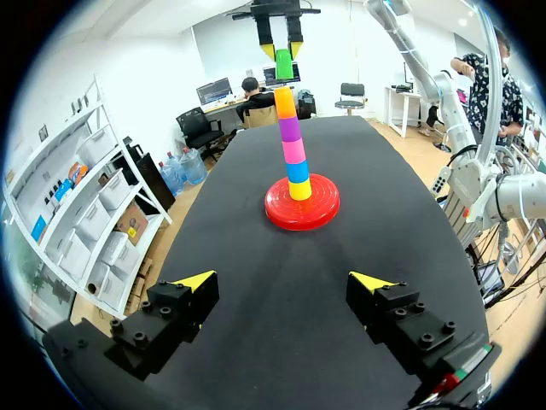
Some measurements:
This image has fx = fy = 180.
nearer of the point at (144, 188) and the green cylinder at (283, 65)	green cylinder at (283, 65)
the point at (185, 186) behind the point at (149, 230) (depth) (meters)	0.812
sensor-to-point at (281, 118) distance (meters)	0.283
